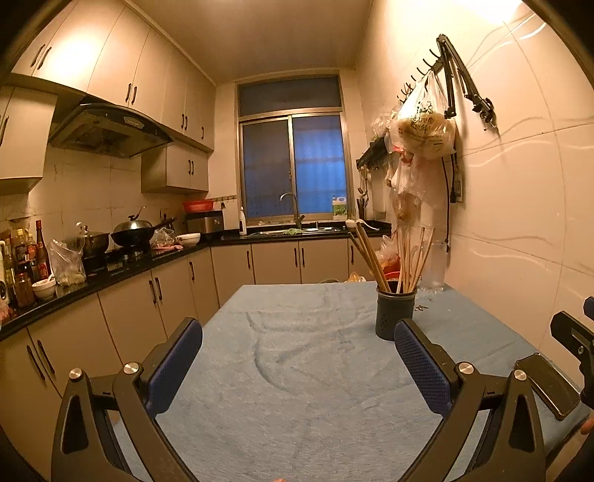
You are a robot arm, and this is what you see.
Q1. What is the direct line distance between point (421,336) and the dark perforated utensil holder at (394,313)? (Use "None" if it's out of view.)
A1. approximately 32.4 cm

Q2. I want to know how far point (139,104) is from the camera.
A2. approximately 92.9 cm

